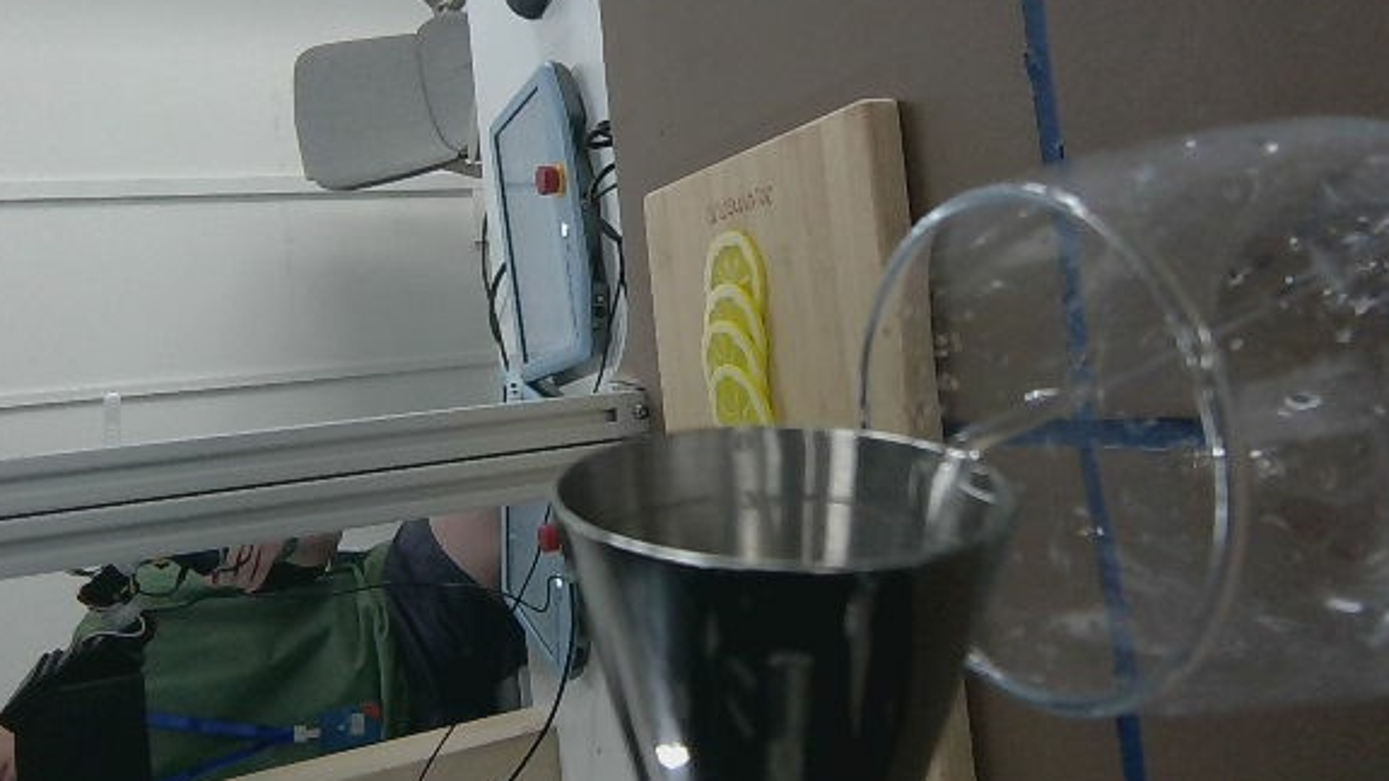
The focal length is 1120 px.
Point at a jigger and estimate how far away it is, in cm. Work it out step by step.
Location: (828, 714)
Endpoints: (594, 641), (968, 641)
Apparent span = 968 - 594 = 374 px
Physical span ≈ 6.6 cm
Distance = focal length · physical span / apparent span = 1120 · 6.6 / 374 = 19.8 cm
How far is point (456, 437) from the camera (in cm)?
66.8
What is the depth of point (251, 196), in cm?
254.2
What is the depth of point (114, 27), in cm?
247.9
